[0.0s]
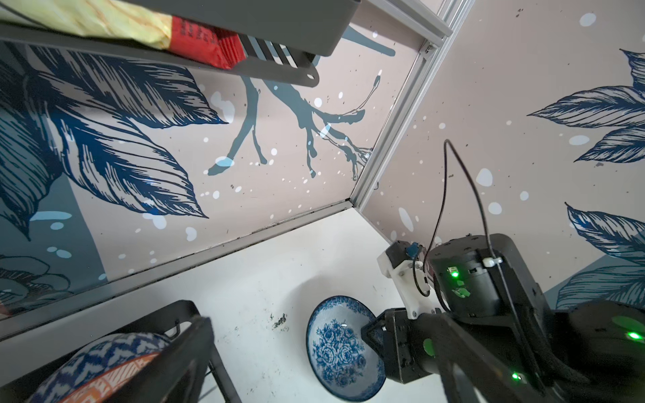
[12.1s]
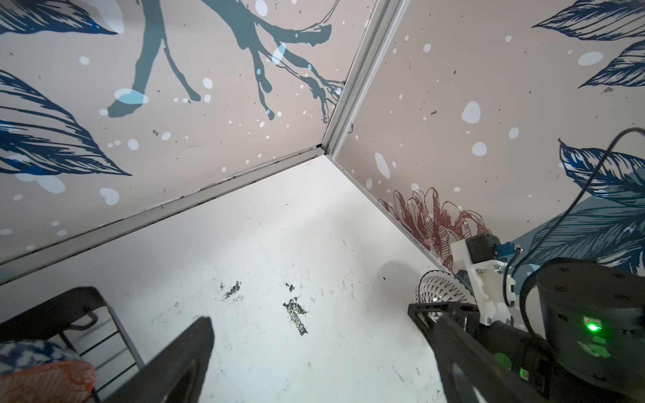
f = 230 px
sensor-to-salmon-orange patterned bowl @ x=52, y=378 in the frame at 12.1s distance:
19cm.
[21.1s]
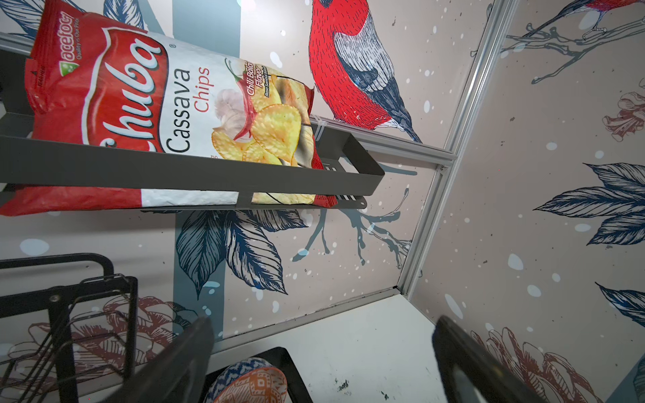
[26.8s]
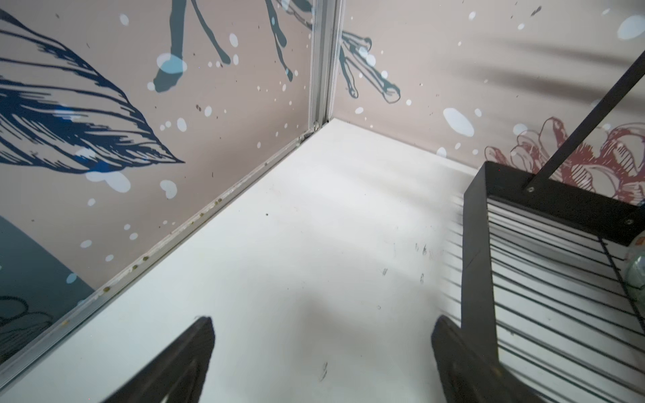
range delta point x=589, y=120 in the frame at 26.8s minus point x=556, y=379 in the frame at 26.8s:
3cm.
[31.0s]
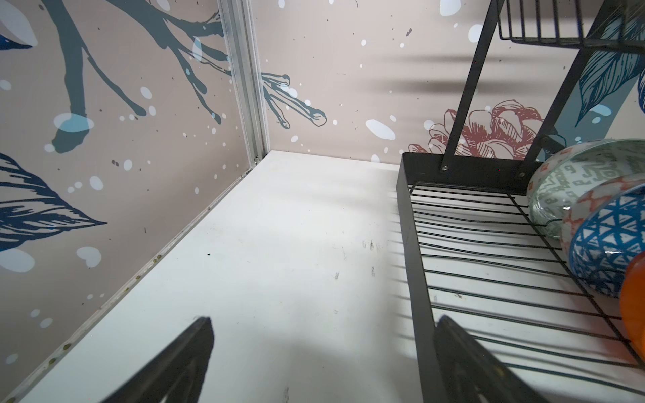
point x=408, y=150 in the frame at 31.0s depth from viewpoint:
47cm.
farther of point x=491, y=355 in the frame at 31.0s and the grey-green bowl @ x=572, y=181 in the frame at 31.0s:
The grey-green bowl @ x=572, y=181 in the frame at 31.0s.
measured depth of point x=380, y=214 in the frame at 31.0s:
33cm.
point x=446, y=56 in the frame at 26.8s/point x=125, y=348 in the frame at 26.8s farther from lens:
Point x=446, y=56 in the frame at 26.8s.
